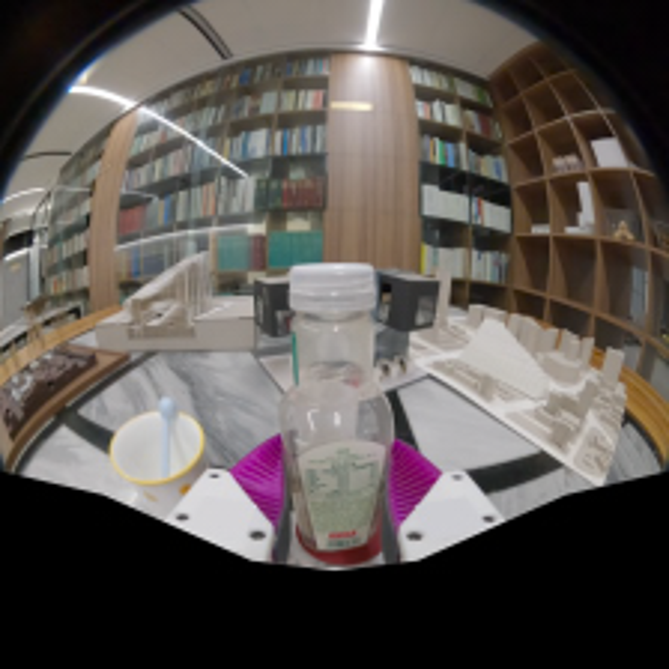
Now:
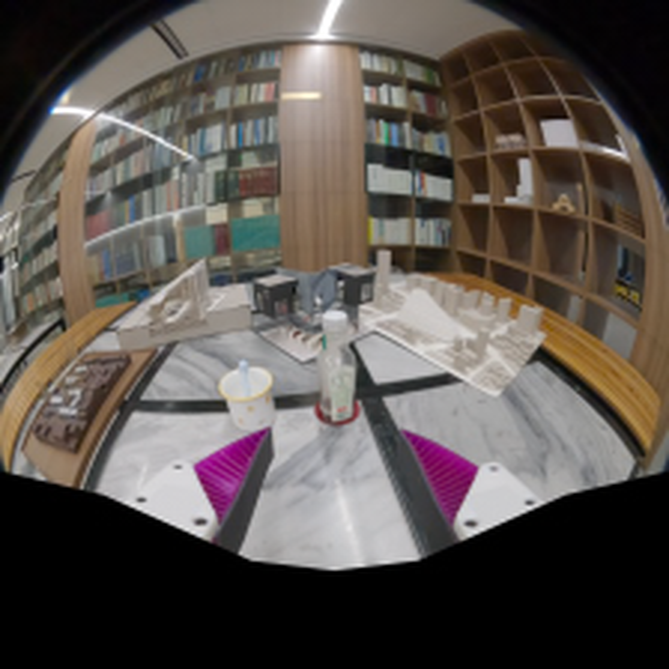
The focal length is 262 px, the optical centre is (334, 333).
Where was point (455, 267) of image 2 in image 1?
[512, 307]
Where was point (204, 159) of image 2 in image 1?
[247, 164]
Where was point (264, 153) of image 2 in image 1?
[311, 163]
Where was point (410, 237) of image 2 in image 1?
[466, 270]
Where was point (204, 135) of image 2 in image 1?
[248, 139]
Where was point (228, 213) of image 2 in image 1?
[268, 224]
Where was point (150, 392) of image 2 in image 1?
[91, 407]
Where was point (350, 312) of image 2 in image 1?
[397, 341]
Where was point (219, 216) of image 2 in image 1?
[257, 227]
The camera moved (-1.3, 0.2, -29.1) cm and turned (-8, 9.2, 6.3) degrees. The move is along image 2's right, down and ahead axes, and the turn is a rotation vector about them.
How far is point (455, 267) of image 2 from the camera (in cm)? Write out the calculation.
In image 1: (512, 307)
Lens distortion: too large to triangulate
Depth ≈ 249.9 cm
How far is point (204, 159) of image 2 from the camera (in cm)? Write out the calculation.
In image 1: (247, 164)
Lens distortion: too large to triangulate
Depth ≈ 170.6 cm
